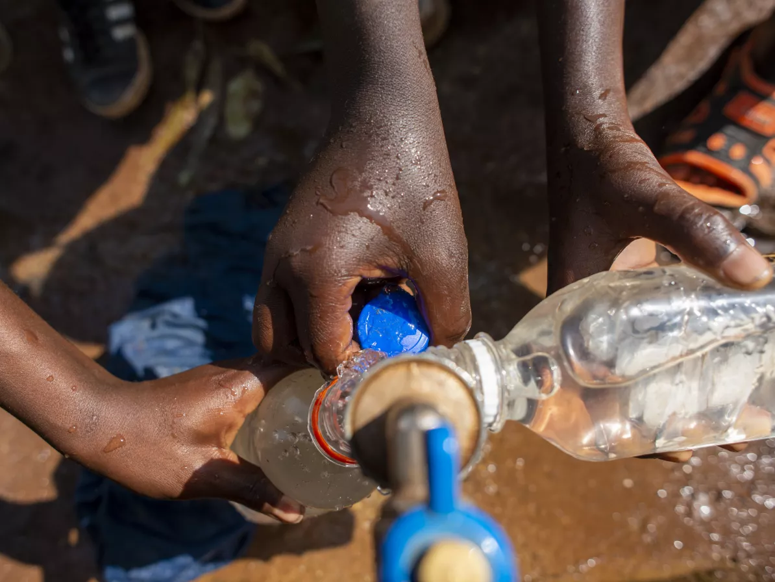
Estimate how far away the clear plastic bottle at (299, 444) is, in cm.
41.5
